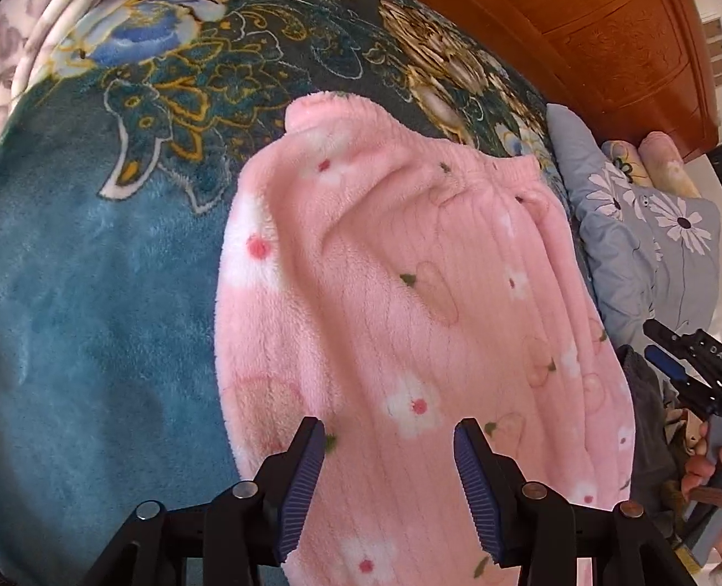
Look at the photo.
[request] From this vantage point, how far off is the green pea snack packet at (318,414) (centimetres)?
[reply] not found
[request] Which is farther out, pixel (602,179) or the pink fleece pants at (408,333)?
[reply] pixel (602,179)
